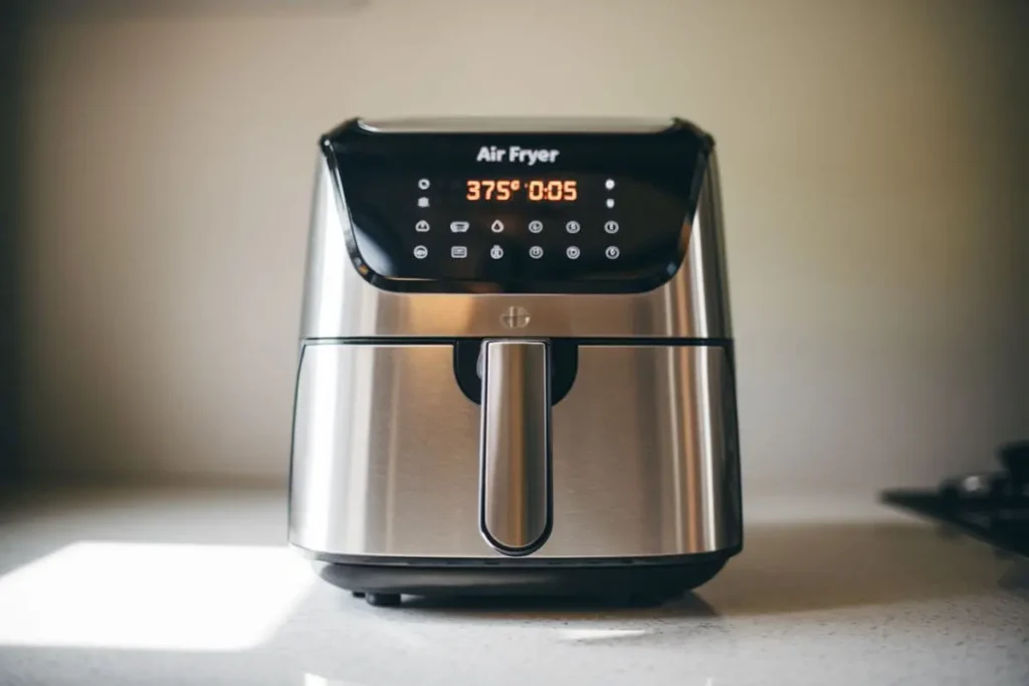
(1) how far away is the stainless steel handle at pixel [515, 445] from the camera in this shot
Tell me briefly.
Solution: About 87.4 centimeters.
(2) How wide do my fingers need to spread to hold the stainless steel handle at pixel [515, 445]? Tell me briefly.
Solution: The stainless steel handle at pixel [515, 445]: about 4.3 centimeters.
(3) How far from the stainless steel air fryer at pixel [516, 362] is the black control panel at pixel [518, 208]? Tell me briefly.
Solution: Just about 10.8 centimeters.
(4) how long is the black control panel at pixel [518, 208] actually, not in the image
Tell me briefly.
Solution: About 22.5 centimeters.
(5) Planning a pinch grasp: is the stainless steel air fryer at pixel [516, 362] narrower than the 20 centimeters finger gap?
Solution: nope
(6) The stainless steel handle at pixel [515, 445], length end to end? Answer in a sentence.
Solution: That's around 13.1 centimeters.
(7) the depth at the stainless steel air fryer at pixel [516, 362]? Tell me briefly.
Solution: About 87.9 centimeters from the camera.
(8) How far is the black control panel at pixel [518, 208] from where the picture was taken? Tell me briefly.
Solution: Looks like 92.1 centimeters.
